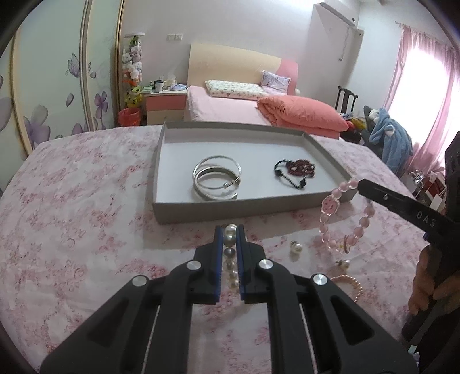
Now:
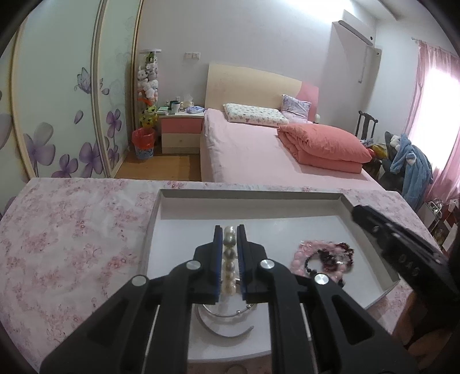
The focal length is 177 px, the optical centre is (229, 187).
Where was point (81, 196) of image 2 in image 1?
[96, 140]
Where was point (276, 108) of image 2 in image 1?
[256, 83]
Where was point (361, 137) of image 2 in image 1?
[341, 111]
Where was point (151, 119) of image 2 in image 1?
[136, 99]
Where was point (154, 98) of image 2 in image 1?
[139, 79]
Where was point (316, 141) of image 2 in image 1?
[293, 110]
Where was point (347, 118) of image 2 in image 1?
[327, 95]
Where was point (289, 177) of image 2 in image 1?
hidden
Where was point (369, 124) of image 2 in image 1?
[349, 99]
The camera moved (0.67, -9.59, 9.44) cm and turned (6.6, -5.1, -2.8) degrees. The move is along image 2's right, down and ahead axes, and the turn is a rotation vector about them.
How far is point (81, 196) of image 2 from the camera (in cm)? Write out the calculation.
Same point in image 1: (96, 140)
Lens distortion: too large to triangulate
Depth by eye ≈ 23.4 cm
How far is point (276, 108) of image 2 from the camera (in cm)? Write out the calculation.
Same point in image 1: (256, 83)
Lens distortion: too large to triangulate
Depth by eye ≈ 201.4 cm
